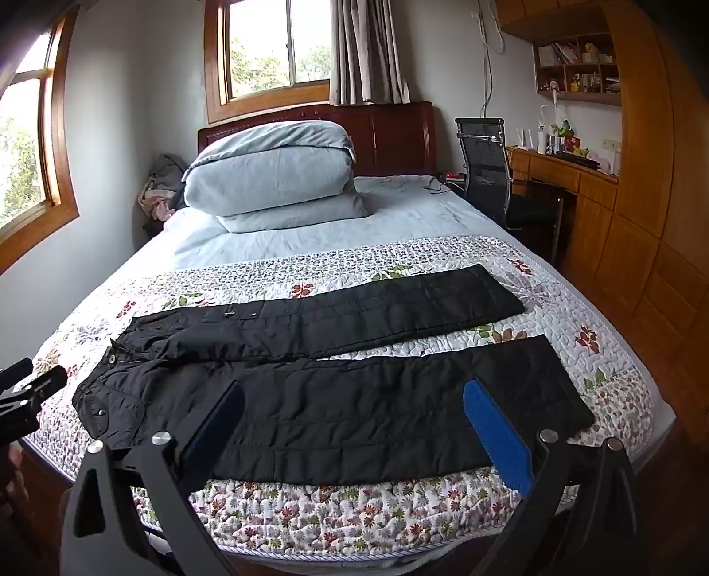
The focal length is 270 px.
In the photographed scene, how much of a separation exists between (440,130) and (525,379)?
81.88 inches

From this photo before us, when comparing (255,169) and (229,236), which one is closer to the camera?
(255,169)

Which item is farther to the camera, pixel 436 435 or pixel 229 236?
pixel 229 236

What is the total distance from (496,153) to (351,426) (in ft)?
4.47

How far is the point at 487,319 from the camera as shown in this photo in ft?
1.57

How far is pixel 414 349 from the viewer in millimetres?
453

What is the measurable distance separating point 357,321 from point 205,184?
0.87 meters

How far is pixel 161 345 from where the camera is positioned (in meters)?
0.46

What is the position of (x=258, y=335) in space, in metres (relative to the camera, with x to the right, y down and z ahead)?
(-0.184, 0.064, 0.500)

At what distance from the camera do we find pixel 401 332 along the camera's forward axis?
0.47 metres

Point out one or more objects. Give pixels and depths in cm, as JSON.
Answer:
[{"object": "black office chair", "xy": [488, 169], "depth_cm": 124.3}, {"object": "wooden desk", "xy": [572, 177], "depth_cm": 120.4}]

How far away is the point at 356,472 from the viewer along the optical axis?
0.28m

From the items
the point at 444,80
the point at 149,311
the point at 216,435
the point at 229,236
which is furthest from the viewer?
the point at 444,80

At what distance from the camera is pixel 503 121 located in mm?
905

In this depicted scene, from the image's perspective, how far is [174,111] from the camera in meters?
1.49

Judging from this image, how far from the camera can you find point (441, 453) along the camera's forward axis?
0.28 meters

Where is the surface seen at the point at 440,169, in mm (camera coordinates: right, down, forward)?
(691, -1053, 1921)

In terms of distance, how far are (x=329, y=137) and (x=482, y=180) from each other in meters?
0.95
